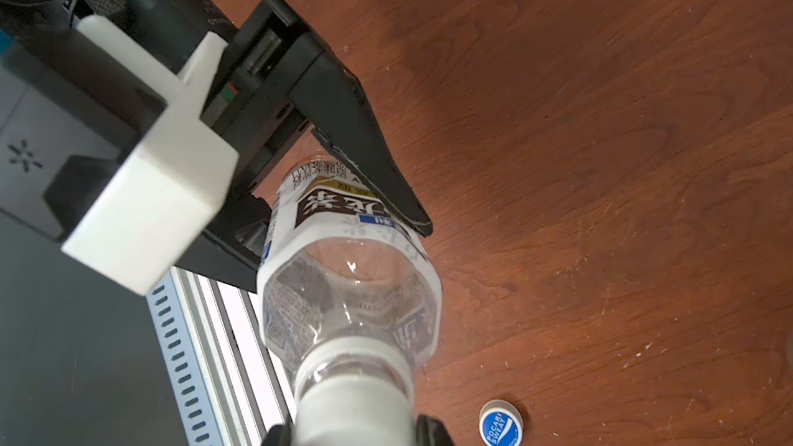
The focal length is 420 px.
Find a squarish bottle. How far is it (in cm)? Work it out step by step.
Location: (322, 246)
Edges: (262, 330), (430, 355)
Size in pixels = sqrt((430 - 262)^2 + (355 - 330)^2) = 170 px
True size ≈ 5.7 cm
Distance from the camera = focal length * true size / size in pixels = 420 * 5.7 / 170 = 14.1 cm
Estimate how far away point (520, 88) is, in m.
0.354
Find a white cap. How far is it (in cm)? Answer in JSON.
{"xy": [355, 430], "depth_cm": 9.2}
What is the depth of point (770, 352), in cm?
28.3
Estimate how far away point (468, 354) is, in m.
0.349
